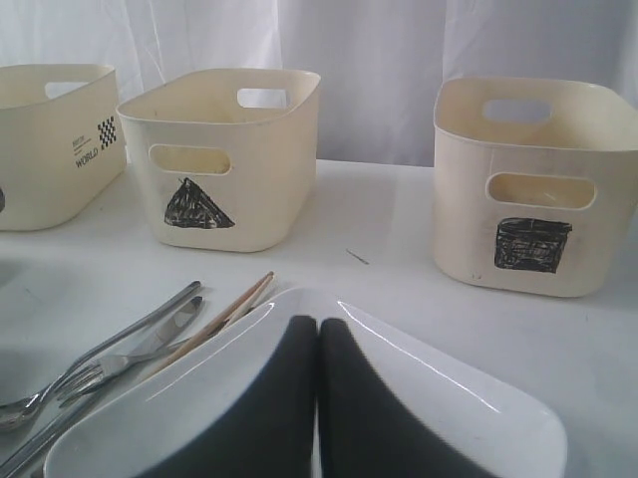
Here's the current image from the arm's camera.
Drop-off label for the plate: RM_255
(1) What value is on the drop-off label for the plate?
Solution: RM_255
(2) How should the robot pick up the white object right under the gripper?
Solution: Grip it gently by the rim and keep it level as it lifts.
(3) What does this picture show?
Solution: A dark gripper reaches over a white plate on a pale table, with some utensils to the left and three cream bins with dark markings at the back.
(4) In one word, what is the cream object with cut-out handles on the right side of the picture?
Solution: Bin
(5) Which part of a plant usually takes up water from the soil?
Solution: The roots
(6) what is distance of the white plate at (449, 397) to the camera
Answer in meters. Just the number.
Solution: 0.338
